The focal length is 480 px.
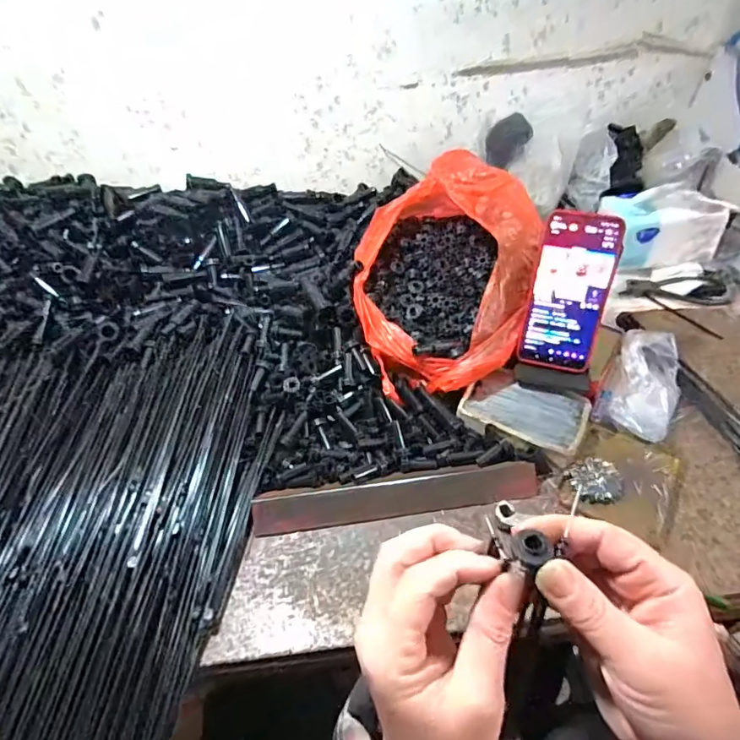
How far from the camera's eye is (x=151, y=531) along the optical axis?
442mm

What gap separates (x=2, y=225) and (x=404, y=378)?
60.3 centimetres

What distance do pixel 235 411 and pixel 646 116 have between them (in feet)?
2.57

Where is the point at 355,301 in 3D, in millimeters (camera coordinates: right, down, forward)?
(-18, -82, 574)

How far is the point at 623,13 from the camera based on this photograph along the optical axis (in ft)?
2.23

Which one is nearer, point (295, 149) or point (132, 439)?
point (132, 439)

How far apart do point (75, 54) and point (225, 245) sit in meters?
0.29

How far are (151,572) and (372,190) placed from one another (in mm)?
638

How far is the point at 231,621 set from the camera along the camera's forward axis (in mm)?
429

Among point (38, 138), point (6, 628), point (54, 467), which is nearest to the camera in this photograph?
point (6, 628)

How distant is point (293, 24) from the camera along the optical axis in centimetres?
64.0

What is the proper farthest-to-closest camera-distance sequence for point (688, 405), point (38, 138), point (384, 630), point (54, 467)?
point (38, 138), point (688, 405), point (54, 467), point (384, 630)

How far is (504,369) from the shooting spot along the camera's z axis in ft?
1.81

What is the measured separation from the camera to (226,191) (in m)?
0.76

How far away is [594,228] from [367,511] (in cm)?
37.2

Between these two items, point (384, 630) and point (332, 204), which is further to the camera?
point (332, 204)

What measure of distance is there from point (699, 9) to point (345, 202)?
575 mm

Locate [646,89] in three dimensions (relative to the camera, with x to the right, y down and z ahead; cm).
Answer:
(43.1, -43.6, 74.9)

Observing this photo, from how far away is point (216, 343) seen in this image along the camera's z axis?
58.9 centimetres

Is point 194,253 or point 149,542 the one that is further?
point 194,253

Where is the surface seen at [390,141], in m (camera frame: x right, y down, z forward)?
(0.033, -0.364, 0.765)

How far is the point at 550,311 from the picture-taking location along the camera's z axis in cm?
52.7

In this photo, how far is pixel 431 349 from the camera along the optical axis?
530mm
